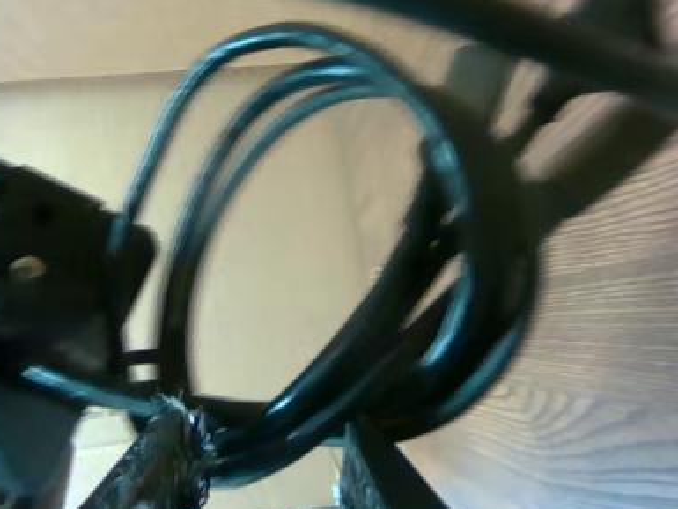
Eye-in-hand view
<question>The point at (71,94) closer than 200 cm to the lens?</question>
<answer>Yes.</answer>
<question>How far away from the viewer does the point at (296,286) sit? Give it in centimetres.</question>
<answer>101.6 cm.</answer>
<question>How far does the camera sit from the point at (310,317)? Give it in centimetres.</question>
<answer>101.4 cm.</answer>
<question>At what distance from the camera does the point at (51,268) appear? Give it in centimetres.</question>
<answer>14.8 cm.</answer>
